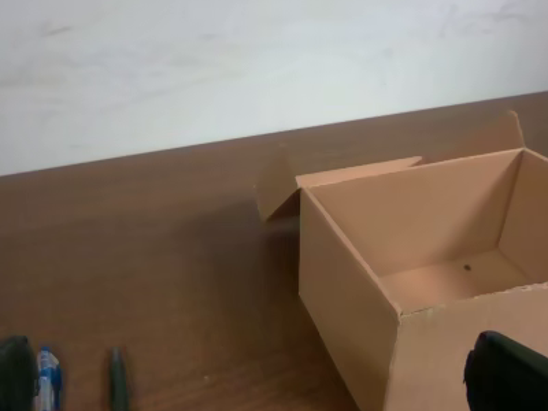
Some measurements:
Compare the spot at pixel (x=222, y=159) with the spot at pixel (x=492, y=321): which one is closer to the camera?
Closer: the spot at pixel (x=492, y=321)
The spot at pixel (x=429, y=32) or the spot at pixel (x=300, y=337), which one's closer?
Going with the spot at pixel (x=300, y=337).
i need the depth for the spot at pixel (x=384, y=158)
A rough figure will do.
578 millimetres or so.
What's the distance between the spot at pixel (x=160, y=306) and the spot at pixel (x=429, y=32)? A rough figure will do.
Roughly 555 millimetres.
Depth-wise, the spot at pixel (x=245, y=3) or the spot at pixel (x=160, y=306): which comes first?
Pretty sure it's the spot at pixel (x=160, y=306).
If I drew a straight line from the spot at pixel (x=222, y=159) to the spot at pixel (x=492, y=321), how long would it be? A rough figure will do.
About 421 millimetres, straight-line.
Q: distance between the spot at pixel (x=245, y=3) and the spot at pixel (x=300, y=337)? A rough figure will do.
Approximately 426 millimetres.
